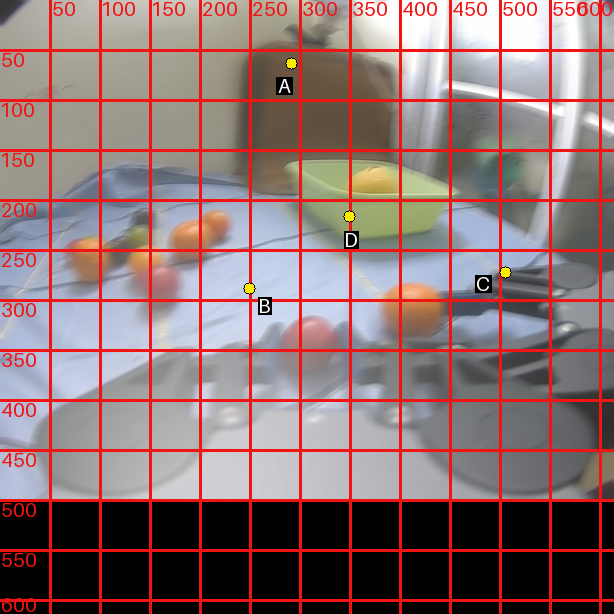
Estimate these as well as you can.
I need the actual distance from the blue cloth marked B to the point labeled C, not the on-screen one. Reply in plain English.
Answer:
The straight-line distance between the blue cloth marked B and the point labeled C is 7.7 inches.
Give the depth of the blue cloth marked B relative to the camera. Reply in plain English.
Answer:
The distance between the lens and the blue cloth marked B is 8.5 inches.
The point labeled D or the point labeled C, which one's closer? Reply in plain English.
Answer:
Looking at the point labeled C and the point labeled D, what sits nearer the lens is the point labeled C.
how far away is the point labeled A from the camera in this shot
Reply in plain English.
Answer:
The depth of the point labeled A is 16.7 inches.
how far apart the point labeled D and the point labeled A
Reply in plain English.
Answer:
The actual distance between the point labeled D and the point labeled A is close to 14.0 inches.
